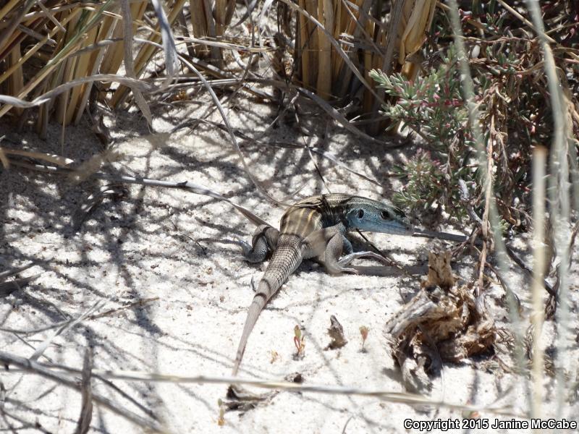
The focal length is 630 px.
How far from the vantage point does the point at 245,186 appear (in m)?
3.94

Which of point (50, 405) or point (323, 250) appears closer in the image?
point (50, 405)

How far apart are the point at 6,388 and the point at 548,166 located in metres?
2.98

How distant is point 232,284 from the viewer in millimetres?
3164

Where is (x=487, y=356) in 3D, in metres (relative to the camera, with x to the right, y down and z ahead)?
(0.87, 0.61, 2.74)

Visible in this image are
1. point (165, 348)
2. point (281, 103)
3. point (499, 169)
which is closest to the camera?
point (165, 348)

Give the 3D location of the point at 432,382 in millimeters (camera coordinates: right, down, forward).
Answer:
(587, 679, 2572)

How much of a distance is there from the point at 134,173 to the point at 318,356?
1749mm

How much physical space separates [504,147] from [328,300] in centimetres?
110

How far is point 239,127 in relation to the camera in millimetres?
4297

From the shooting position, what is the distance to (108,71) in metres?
3.65

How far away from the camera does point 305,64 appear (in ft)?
13.9

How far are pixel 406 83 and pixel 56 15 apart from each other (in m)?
1.83

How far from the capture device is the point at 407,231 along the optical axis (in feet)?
12.0

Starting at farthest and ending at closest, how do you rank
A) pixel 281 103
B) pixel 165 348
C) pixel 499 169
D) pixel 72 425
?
pixel 281 103, pixel 499 169, pixel 165 348, pixel 72 425

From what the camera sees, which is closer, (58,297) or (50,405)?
(50,405)

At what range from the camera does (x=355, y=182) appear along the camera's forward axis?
13.8 feet

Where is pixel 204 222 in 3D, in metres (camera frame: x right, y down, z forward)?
(-0.49, 0.03, 3.58)

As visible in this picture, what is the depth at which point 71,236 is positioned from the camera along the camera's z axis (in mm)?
3203

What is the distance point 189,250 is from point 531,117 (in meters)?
2.12

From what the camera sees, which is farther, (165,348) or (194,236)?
(194,236)

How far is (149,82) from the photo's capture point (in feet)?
12.4

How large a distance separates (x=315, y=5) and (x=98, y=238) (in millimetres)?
1959
